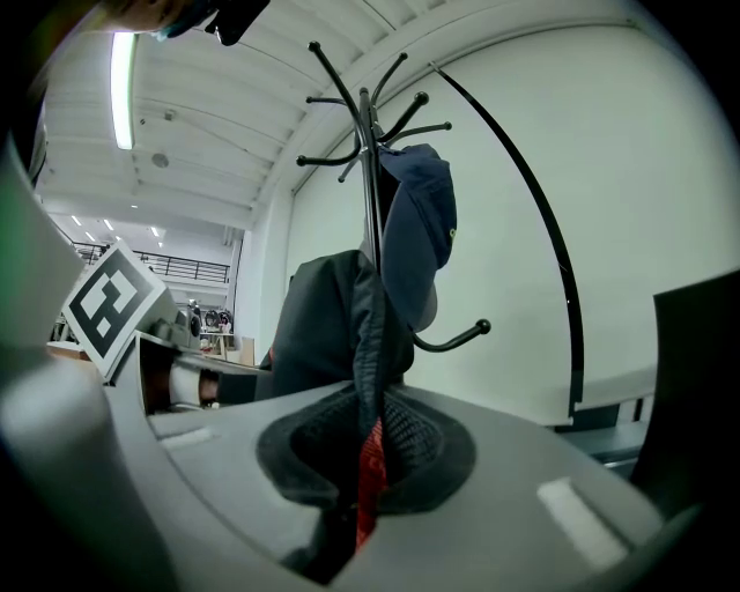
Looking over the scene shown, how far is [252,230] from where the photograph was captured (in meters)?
2.352

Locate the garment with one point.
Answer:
(318, 324)

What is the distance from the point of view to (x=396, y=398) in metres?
0.083

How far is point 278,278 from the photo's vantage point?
1.462m

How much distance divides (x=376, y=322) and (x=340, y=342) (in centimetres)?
2.7

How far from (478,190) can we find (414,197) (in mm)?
518

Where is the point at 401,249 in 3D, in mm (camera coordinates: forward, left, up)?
(145, -26, 39)

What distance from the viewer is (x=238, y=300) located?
8.298 ft

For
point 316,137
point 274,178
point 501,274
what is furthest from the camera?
point 274,178

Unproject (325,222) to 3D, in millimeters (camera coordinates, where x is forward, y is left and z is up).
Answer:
(1110, 310, 487)

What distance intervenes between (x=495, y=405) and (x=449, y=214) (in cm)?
52.1

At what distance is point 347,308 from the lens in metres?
0.111

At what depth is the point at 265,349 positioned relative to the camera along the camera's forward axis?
1.287m

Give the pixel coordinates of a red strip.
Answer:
(370, 461)

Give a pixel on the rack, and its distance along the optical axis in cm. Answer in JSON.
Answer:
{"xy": [368, 149], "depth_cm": 23.8}

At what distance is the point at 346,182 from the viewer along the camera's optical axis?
1.008m

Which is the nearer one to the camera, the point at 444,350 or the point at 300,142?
the point at 444,350

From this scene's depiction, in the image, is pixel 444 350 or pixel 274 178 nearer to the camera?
pixel 444 350

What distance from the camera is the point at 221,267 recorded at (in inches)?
226.26

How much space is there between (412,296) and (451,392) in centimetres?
48.0
